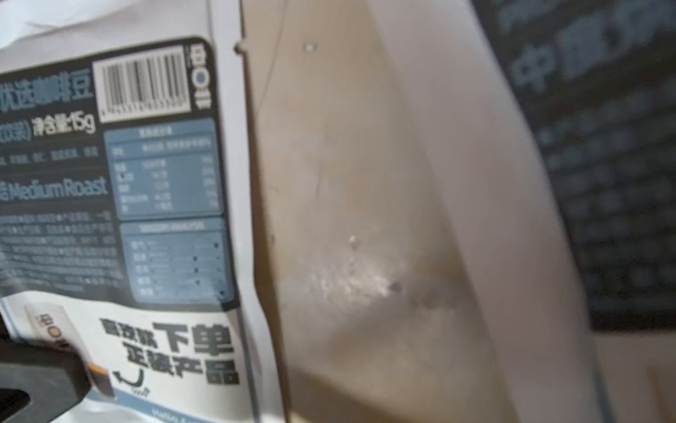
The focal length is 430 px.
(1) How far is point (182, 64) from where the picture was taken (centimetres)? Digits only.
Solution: 8.1
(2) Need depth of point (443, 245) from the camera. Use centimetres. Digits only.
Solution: 7.6
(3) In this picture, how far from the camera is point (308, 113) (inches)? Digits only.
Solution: 3.2
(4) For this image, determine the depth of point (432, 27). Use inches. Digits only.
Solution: 2.7
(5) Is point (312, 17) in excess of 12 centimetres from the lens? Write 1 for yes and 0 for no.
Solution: 0
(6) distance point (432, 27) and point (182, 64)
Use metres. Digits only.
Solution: 0.045
